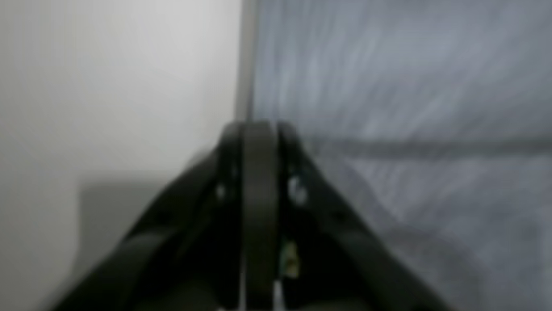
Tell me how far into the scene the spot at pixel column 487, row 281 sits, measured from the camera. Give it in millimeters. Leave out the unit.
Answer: 167
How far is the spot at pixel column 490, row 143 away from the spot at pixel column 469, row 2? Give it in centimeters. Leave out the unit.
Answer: 5.1
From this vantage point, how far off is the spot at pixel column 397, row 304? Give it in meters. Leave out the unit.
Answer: 0.064
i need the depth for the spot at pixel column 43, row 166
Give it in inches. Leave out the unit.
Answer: 7.3
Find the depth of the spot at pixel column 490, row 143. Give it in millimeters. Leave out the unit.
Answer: 162
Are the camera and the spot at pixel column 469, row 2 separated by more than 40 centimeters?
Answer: no
